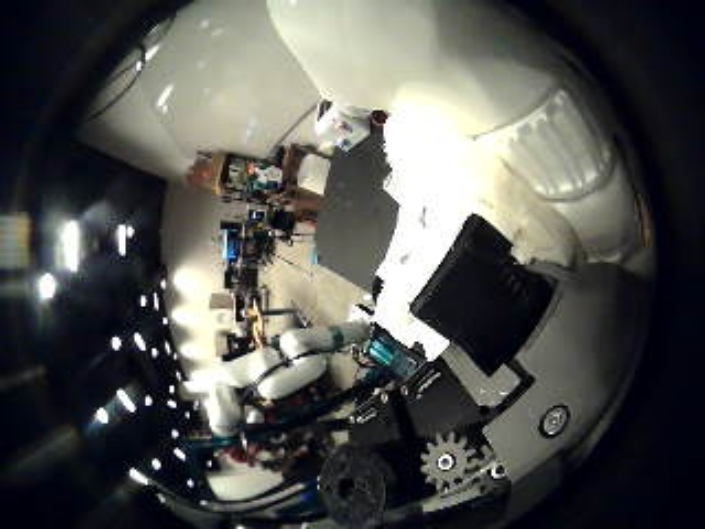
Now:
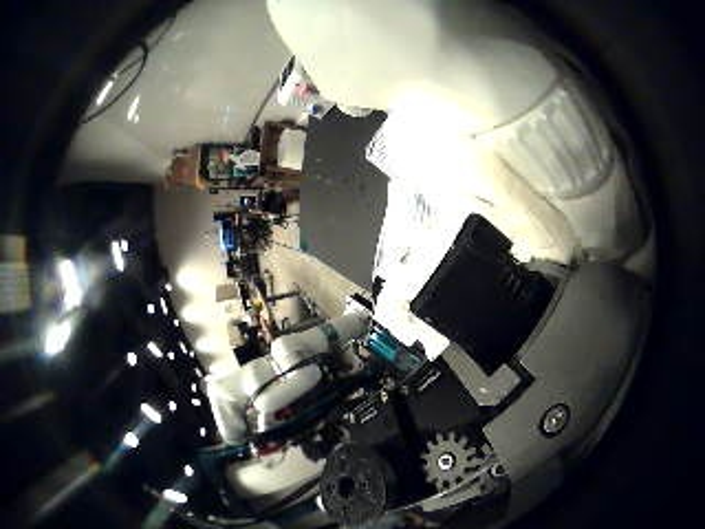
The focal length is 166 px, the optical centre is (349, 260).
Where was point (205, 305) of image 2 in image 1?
[197, 310]
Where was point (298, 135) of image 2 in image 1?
[322, 162]
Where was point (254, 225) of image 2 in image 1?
[259, 240]
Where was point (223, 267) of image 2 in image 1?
[221, 277]
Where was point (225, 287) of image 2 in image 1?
[220, 296]
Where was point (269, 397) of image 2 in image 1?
[275, 382]
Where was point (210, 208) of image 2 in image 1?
[219, 216]
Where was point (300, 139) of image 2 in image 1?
[324, 166]
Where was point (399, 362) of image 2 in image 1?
[398, 366]
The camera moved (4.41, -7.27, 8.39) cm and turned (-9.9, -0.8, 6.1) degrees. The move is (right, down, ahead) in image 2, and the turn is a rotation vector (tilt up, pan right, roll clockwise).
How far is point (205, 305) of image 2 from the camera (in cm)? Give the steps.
In image 1: (197, 310)
Lens distortion: too large to triangulate
Estimated depth ≈ 430.3 cm
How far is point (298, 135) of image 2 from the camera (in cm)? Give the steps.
In image 1: (322, 162)
Lens distortion: too large to triangulate
Estimated depth ≈ 94.7 cm
